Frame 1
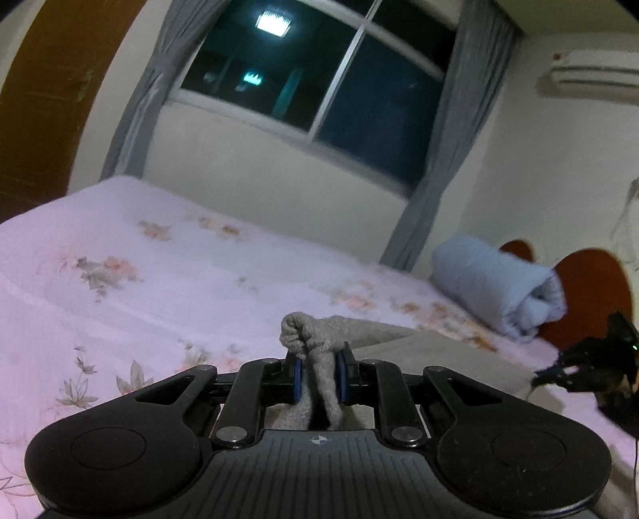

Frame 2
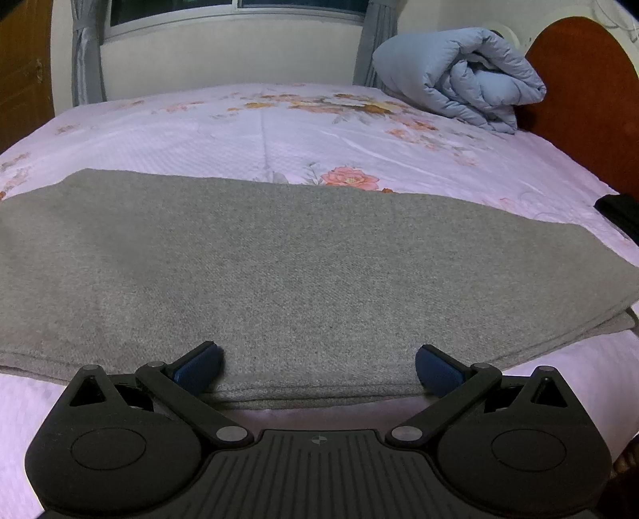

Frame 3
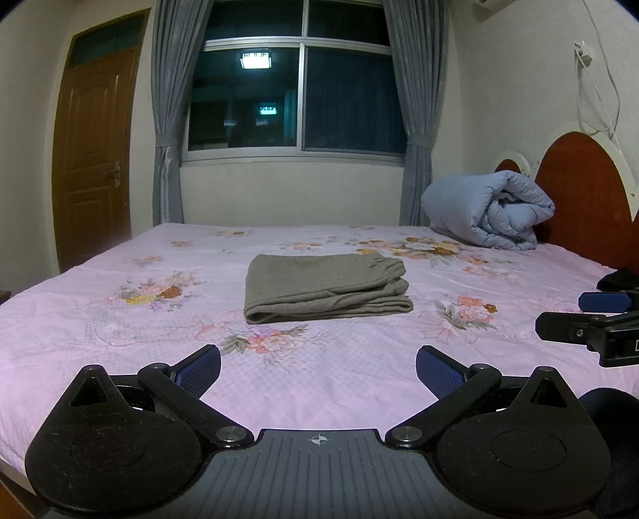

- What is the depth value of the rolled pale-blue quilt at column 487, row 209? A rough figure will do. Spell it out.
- three feet
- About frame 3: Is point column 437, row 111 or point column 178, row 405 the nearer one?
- point column 178, row 405
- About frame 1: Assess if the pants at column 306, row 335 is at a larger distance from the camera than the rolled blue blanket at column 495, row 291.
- no
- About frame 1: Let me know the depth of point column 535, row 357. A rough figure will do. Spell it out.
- three feet
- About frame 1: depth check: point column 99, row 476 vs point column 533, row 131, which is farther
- point column 533, row 131
